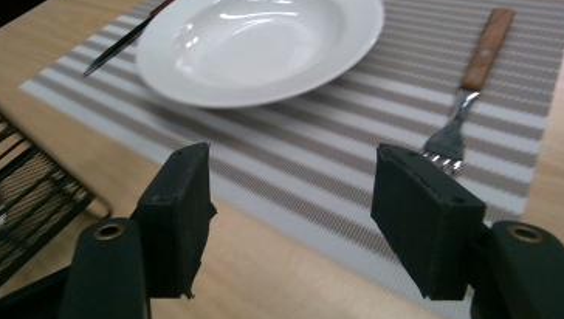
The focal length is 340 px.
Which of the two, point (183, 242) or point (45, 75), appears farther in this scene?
point (45, 75)

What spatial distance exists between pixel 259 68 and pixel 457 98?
156 millimetres

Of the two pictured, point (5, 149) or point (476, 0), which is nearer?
point (5, 149)

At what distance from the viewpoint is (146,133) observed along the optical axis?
0.270 m

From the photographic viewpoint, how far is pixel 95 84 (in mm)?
326

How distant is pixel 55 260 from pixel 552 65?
1.213ft

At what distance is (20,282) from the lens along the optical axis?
20.4 cm

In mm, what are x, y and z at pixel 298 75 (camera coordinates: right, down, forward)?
(12, -63, 251)

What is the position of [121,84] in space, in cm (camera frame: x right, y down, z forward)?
(-15.7, -7.4, 31.9)

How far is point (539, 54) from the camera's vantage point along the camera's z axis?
26.1 cm

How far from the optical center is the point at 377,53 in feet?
0.952

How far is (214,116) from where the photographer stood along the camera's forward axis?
10.65 inches

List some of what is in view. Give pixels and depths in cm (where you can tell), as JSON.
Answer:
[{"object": "wooden-handled knife", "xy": [144, 24]}, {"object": "wooden-handled fork", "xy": [470, 96], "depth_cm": 24.3}, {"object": "white plate", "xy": [261, 30], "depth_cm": 32.8}, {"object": "striped placemat", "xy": [323, 143], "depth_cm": 23.8}]

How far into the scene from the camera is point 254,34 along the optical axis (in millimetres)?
324

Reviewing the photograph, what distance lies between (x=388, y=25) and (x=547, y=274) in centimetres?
29.7

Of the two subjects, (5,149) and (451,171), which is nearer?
(451,171)

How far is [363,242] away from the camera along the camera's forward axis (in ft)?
0.630

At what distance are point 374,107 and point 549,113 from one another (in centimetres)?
10.9
